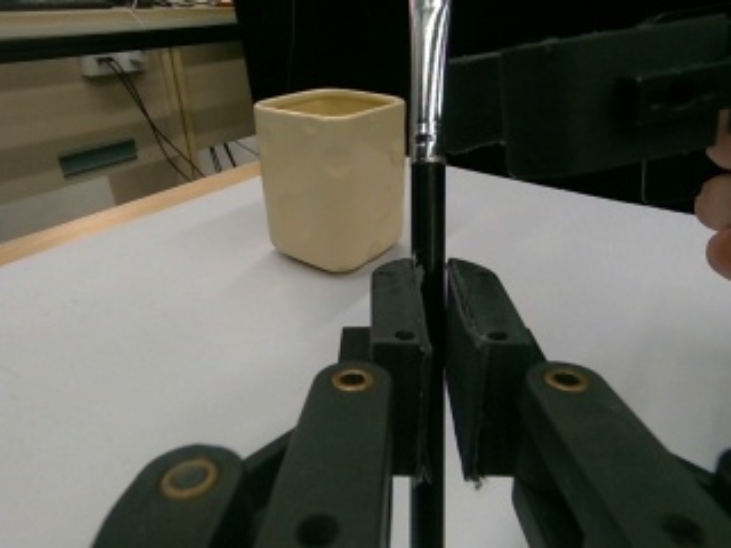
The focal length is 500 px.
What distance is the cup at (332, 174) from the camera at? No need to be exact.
30 cm
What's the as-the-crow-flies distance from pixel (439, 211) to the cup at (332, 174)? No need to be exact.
22 cm
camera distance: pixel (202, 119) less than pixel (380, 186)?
no
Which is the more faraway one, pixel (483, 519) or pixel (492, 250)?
pixel (492, 250)
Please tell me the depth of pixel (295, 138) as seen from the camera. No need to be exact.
30 cm
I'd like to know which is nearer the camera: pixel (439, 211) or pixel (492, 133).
pixel (439, 211)
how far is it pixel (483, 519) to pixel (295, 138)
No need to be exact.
23 cm
